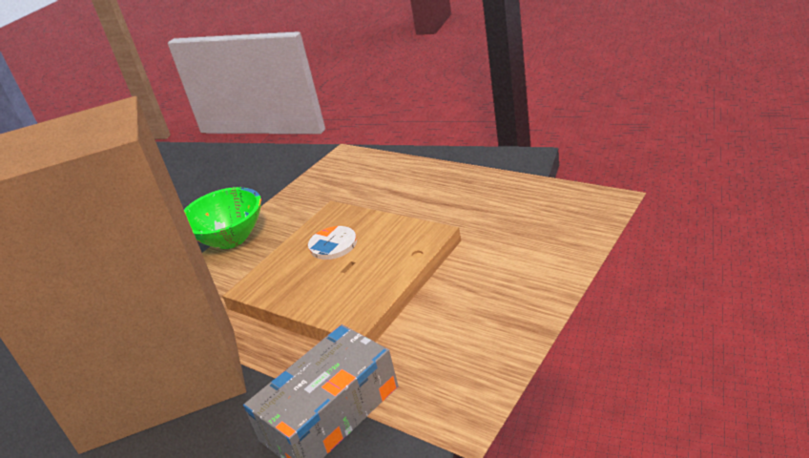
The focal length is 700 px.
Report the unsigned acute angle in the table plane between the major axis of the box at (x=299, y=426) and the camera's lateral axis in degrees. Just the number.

48

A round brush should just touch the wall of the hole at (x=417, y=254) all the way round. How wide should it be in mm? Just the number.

12

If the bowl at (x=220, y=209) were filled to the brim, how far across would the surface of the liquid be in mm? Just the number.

87

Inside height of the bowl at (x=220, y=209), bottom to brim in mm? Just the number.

41

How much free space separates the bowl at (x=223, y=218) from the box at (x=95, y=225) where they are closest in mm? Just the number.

122

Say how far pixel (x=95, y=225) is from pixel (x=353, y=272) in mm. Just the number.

274

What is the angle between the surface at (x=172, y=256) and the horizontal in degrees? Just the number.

90

